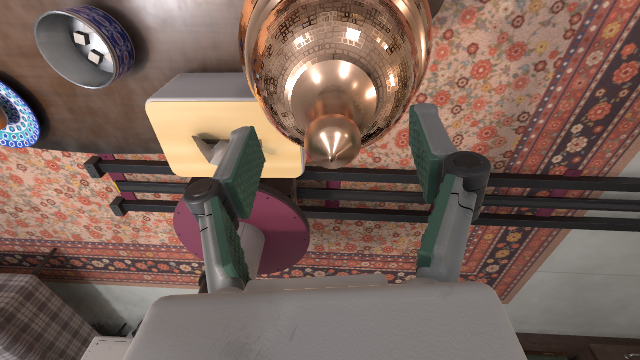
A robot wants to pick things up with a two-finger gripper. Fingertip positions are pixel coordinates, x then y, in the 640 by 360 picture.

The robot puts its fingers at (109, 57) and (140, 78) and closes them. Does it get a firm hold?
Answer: Yes

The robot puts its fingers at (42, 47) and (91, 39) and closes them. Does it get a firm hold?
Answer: Yes

